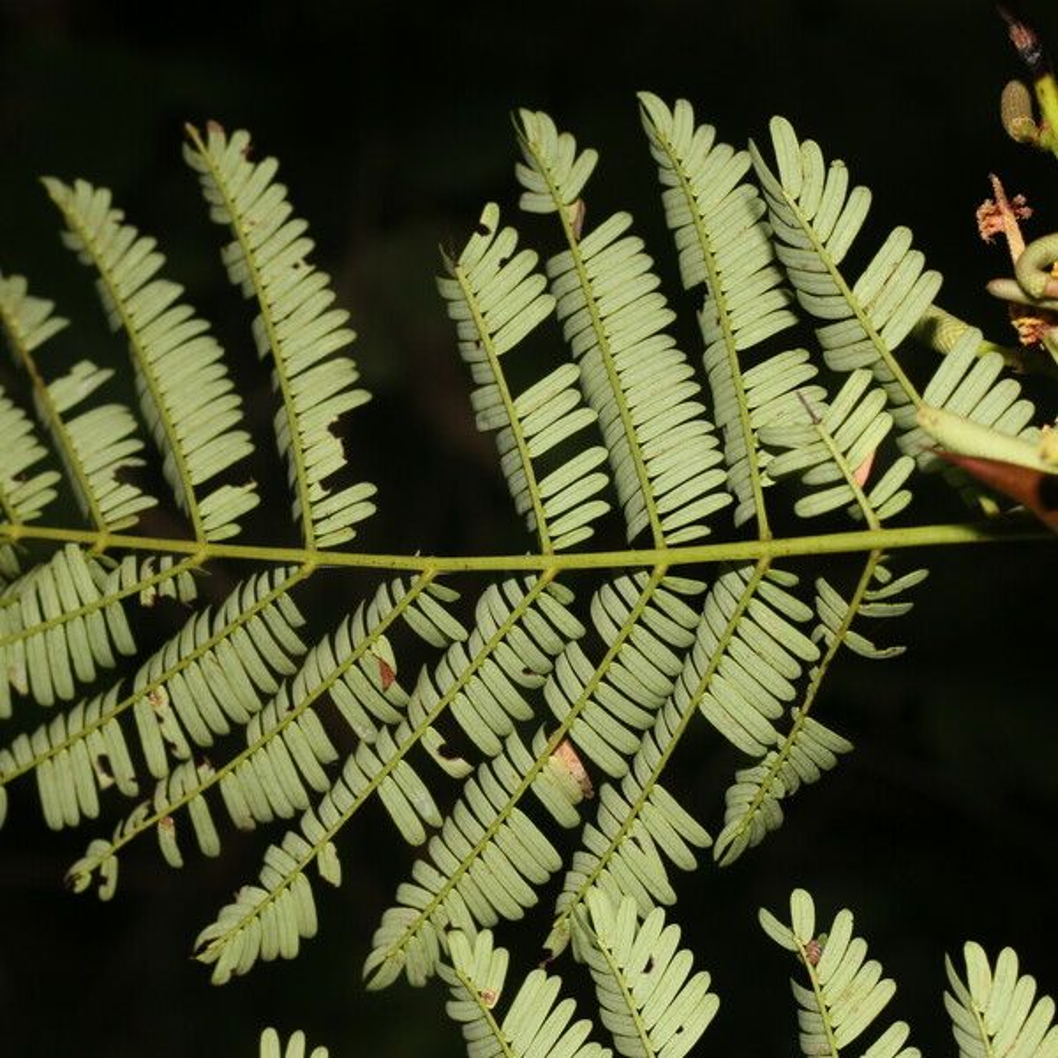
Input: Find the true width of the green leaflet at (x=623, y=351). In mm, please.
Output: 10
Input: Before I go further, how long is the green leaflet at (x=623, y=351)? In mm, please.
Output: 51
Input: please estimate depth for the green leaflet at (x=623, y=351)
In mm, please.
Output: 248
